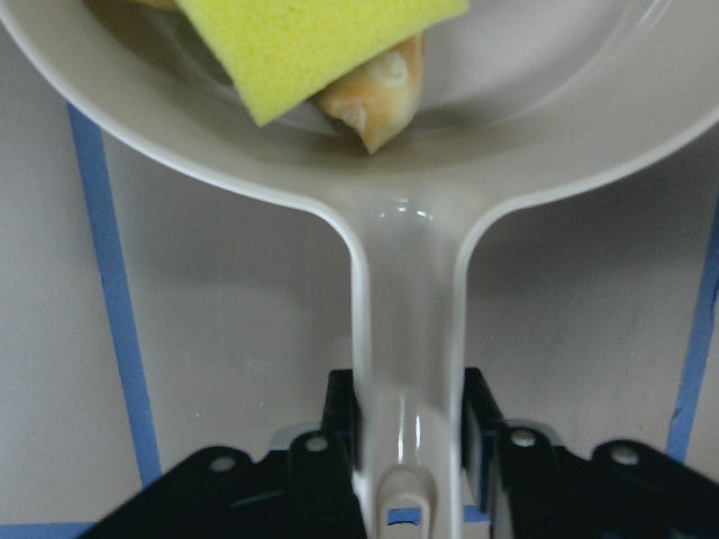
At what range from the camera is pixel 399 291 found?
148mm

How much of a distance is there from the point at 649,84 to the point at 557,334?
0.334ft

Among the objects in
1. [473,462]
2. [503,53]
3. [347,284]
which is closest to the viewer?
[473,462]

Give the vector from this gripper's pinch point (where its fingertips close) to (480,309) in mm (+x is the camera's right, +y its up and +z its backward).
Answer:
(34, 22, -55)

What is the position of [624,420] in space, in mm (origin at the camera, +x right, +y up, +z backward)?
(115, -69, -235)

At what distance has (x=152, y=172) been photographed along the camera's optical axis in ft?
0.622

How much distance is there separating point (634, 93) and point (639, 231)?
0.201ft

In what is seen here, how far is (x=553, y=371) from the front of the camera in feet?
0.739

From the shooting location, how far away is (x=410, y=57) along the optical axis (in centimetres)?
15.8

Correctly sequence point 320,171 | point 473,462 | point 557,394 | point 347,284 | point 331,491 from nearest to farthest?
point 331,491, point 473,462, point 320,171, point 347,284, point 557,394

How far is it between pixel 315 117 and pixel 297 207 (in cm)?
5.6

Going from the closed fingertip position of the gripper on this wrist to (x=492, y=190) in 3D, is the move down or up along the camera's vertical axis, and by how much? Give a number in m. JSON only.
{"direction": "up", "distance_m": 0.059}

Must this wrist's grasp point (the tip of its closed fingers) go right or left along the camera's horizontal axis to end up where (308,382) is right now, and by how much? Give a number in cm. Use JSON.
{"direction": "left", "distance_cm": 3.7}

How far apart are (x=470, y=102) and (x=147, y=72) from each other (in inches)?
4.14

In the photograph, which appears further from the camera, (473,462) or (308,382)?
(308,382)

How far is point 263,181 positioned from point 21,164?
10.8cm

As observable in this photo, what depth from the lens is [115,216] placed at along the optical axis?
194 mm

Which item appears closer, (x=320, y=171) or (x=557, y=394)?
(x=320, y=171)

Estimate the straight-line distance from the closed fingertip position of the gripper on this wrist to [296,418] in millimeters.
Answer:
84

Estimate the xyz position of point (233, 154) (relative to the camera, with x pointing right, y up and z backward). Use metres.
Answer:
(-0.038, 0.032, -0.147)

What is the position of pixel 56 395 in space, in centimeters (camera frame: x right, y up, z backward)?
(-12.9, -5.3, -21.7)

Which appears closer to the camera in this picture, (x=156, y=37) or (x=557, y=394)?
(x=156, y=37)

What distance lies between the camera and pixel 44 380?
0.703 ft

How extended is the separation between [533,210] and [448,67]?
62 mm

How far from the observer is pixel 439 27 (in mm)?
176

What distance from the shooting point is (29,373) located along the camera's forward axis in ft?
0.698

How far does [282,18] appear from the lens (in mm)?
131
